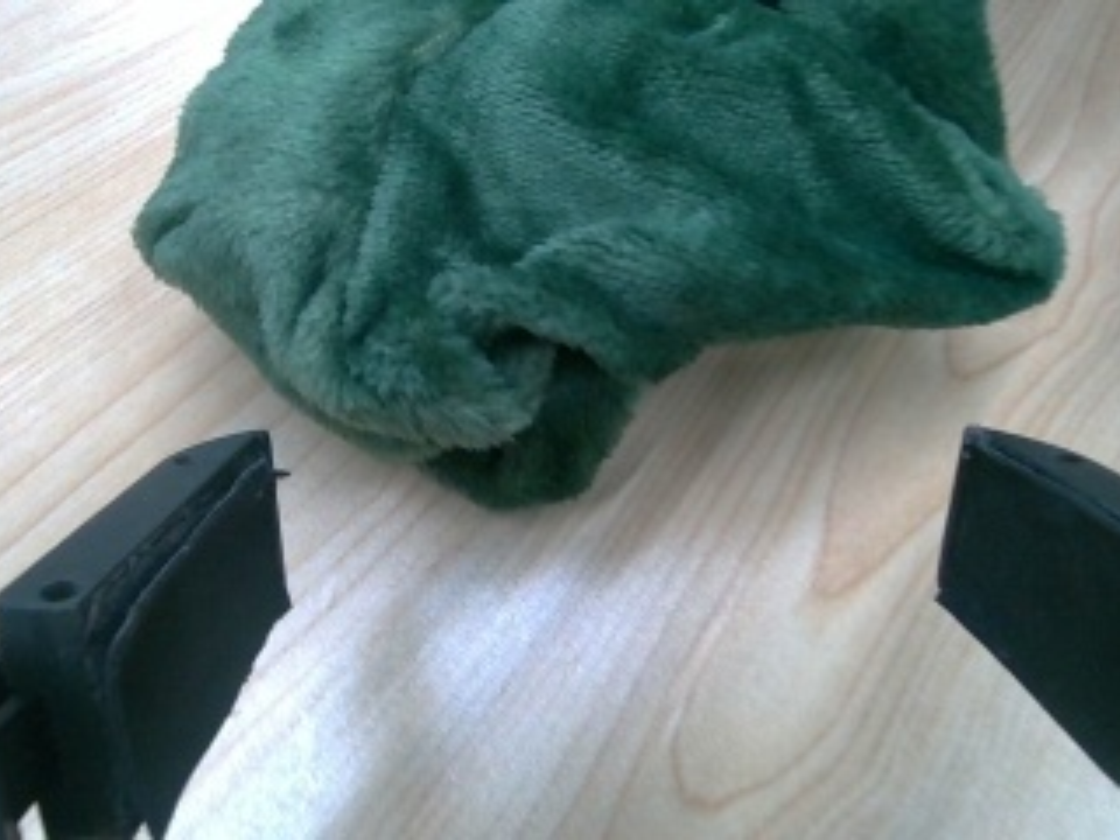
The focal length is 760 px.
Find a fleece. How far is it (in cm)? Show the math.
Position in the image: (505, 197)
Edge pixels: (141, 253), (1062, 253)
Apparent size = 1062 - 141 = 921 px
Physical size ~ 15.2 cm
Distance = focal length * physical size / apparent size = 760 * 15.2 / 921 = 12.5 cm
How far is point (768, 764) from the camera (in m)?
0.12
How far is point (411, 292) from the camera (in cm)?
10.7
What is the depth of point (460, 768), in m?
0.12
